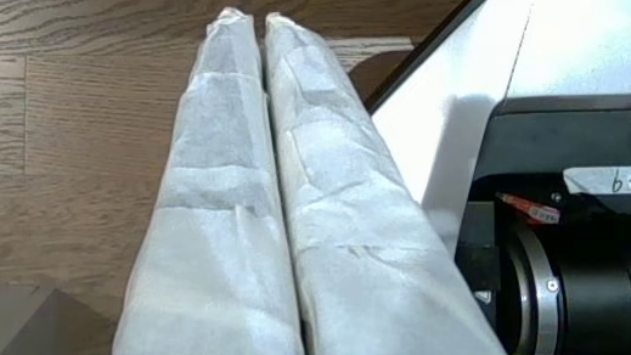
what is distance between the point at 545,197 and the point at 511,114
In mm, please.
83 millimetres
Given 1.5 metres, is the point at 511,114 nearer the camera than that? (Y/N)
Y
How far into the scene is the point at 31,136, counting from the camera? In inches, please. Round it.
31 inches
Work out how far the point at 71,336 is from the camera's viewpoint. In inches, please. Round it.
32 inches
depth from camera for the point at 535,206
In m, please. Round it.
0.67 metres
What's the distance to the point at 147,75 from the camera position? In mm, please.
793 millimetres
